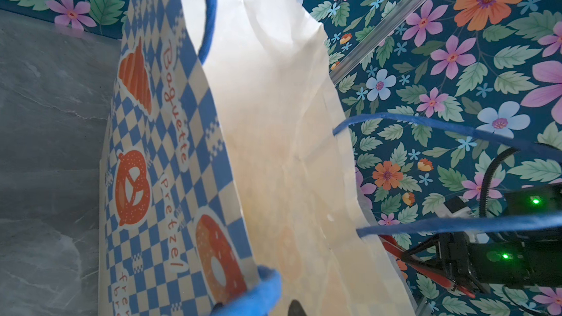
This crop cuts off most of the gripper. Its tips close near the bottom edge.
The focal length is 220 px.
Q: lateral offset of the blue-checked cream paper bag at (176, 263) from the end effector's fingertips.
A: Left 1.8 in.
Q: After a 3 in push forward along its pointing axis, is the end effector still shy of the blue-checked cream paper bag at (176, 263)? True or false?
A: False.
